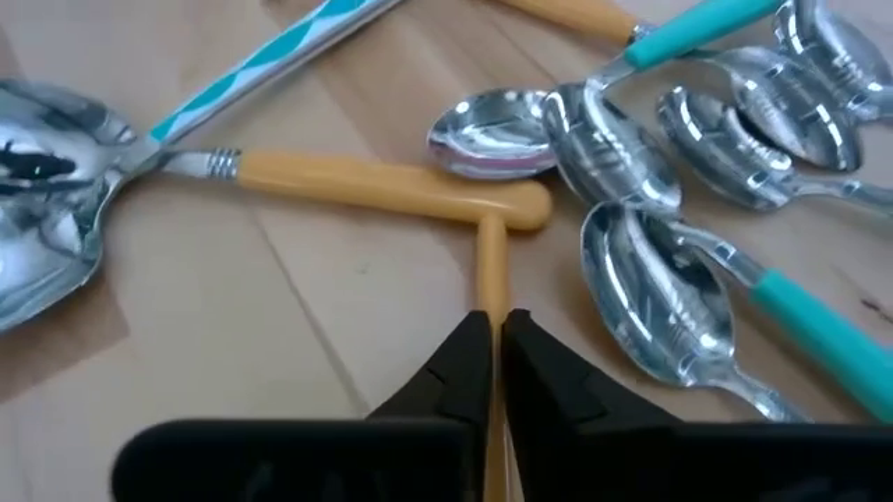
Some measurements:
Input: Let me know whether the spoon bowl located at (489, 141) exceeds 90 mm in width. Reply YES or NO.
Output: NO
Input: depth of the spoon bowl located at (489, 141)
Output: roughly 14 cm
